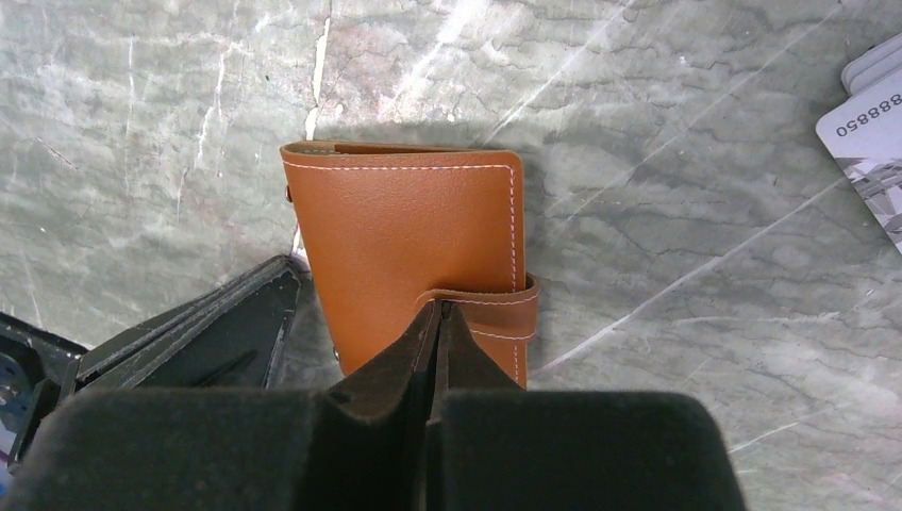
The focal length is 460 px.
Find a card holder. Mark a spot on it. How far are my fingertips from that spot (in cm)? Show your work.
Where the fingertips would meet: at (441, 311), depth ≈ 14.9 cm
Card holder: at (408, 210), depth ≈ 14.1 cm
Ahead = object depth - fingertip depth = 14.1 - 14.9 = -0.8 cm
Right of the fingertips ≈ -1.0 cm
Down from the fingertips ≈ -3.2 cm
Distance = sqrt(ahead^2 + right^2 + down^2) = sqrt((-0.8)^2 + (-1.0)^2 + (-3.2)^2) = 3.4 cm
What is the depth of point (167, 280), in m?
0.21
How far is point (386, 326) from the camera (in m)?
0.17
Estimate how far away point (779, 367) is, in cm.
15.7
